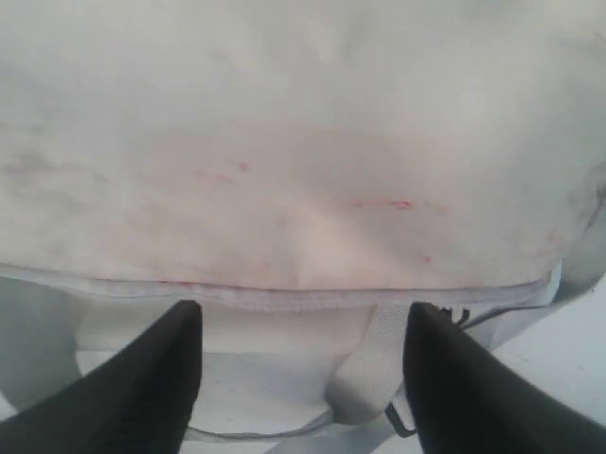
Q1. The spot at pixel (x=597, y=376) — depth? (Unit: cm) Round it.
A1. 39 centimeters.

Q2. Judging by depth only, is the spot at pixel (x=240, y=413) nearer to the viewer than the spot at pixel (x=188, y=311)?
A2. No.

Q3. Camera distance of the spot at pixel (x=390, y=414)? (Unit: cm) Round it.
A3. 31 centimeters.

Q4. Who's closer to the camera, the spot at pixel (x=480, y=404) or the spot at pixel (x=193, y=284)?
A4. The spot at pixel (x=480, y=404).

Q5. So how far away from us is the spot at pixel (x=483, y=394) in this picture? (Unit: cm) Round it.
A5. 8 centimeters.

